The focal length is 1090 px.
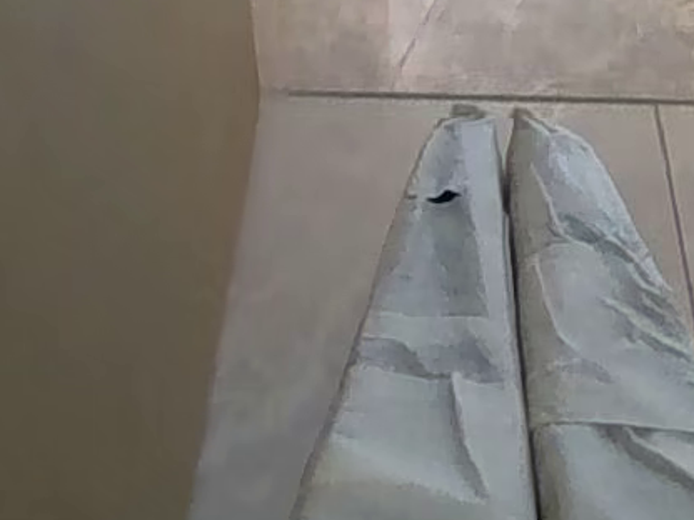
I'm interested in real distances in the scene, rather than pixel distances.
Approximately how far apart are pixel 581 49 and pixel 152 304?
2.163 feet

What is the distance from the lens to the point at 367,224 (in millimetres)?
1014

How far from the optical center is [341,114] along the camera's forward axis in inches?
43.80

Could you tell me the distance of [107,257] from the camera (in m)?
0.59

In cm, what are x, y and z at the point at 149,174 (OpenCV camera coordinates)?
(-12.3, -5.4, 67.9)

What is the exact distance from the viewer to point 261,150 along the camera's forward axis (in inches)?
42.49

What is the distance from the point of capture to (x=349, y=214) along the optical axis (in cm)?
102.2

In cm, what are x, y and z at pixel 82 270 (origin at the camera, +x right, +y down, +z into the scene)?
(-13.1, 0.5, 54.7)

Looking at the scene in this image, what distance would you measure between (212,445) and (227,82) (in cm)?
30.8

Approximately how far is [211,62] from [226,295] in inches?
8.29

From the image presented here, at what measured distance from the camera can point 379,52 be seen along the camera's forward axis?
3.848 ft

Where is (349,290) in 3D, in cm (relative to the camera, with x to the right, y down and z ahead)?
(0.3, 2.6, 96.7)

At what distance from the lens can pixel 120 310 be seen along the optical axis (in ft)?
2.03

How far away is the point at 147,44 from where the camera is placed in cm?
66.0

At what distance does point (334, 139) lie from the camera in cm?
108.7
